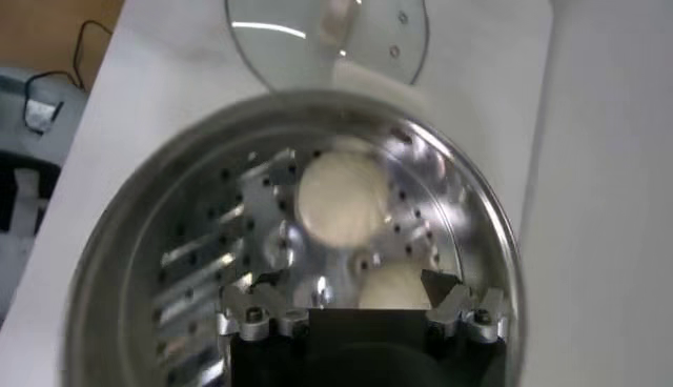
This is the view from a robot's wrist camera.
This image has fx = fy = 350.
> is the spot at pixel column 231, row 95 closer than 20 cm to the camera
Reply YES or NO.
NO
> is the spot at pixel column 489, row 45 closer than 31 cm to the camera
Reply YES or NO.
NO
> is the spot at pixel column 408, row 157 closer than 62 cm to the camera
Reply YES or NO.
YES
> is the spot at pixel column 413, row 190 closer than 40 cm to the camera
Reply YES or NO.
YES
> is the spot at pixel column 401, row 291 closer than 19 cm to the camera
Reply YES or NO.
NO
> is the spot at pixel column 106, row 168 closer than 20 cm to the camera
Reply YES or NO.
NO
